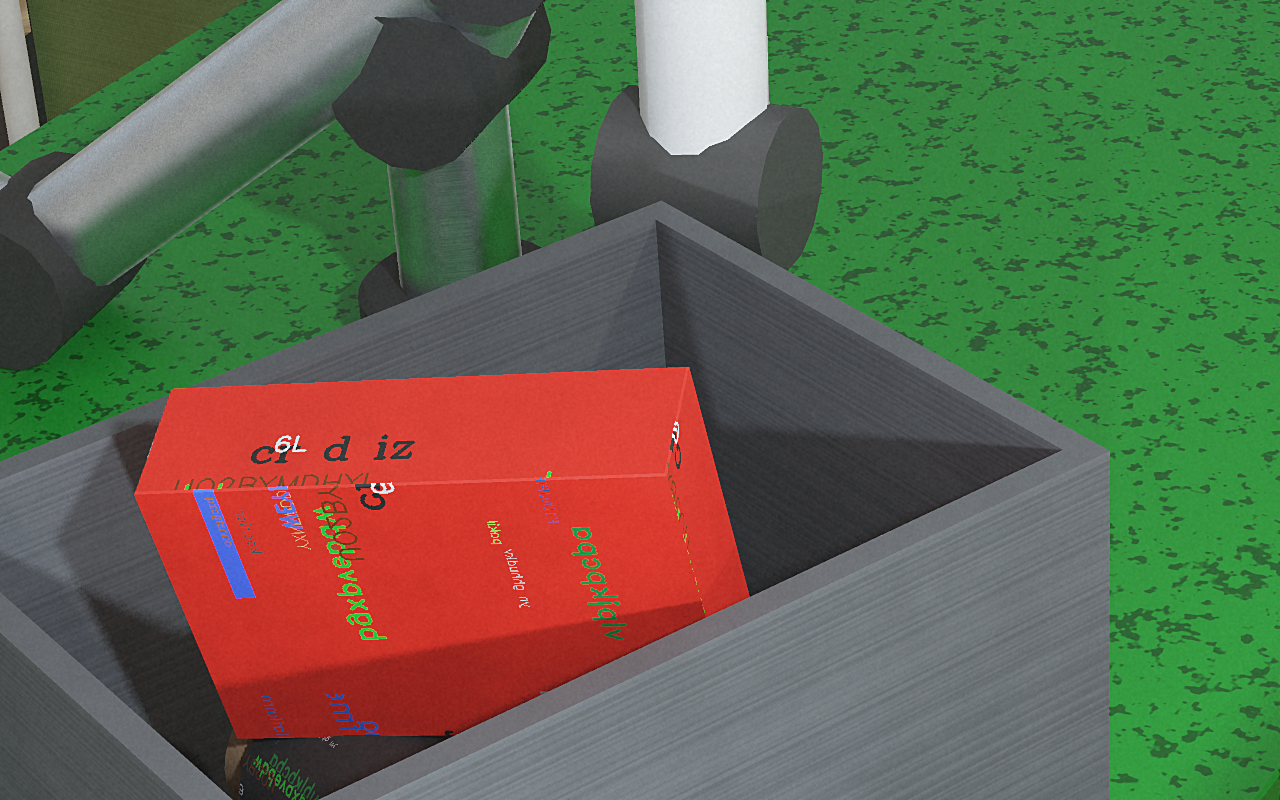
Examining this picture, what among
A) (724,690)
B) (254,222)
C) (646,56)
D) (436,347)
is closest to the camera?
(724,690)

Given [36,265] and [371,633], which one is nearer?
[371,633]

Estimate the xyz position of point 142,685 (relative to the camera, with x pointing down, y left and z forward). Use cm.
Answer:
(12.4, 21.5, 152.5)

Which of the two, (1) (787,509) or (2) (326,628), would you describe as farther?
(1) (787,509)

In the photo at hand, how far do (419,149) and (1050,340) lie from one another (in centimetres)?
36.1

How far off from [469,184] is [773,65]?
416 mm

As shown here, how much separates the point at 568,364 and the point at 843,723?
29.6cm

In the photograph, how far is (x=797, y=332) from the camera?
1537mm

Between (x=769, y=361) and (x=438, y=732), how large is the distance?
24.9 cm

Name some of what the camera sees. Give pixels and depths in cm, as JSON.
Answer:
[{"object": "box", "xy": [433, 540], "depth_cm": 134.2}]

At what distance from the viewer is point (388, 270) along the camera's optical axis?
1972mm

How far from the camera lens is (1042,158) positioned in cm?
211.7

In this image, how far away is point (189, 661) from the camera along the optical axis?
5.038ft

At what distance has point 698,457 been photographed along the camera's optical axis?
134.8cm

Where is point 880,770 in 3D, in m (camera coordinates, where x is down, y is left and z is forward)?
(0.147, -0.095, 1.393)

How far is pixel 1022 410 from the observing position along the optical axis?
143.5 centimetres

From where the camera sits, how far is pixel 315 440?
1.350 metres

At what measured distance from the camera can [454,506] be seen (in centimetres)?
132.7
